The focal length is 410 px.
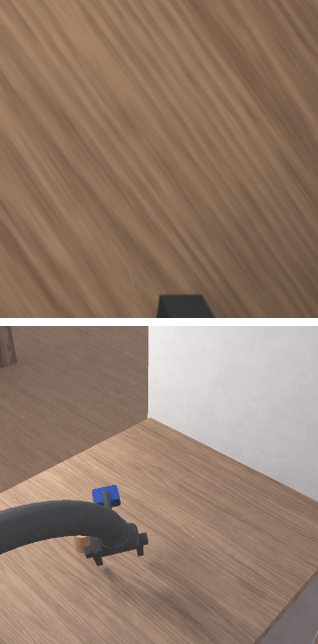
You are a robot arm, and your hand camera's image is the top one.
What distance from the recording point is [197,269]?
0.181 metres

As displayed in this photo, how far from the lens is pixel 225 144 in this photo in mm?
194

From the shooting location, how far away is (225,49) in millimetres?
201

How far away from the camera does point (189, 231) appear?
0.596 feet

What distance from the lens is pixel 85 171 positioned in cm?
16.7

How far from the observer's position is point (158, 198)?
0.178 m
